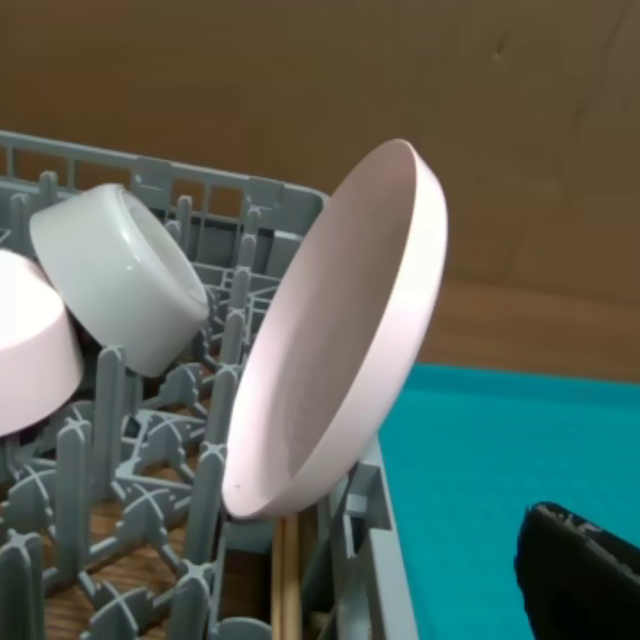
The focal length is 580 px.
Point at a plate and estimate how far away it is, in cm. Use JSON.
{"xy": [342, 338], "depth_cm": 28.0}
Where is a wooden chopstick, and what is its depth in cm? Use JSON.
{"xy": [285, 578], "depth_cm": 24.8}
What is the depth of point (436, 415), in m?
0.409
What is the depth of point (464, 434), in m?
0.396
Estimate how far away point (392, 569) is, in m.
0.172
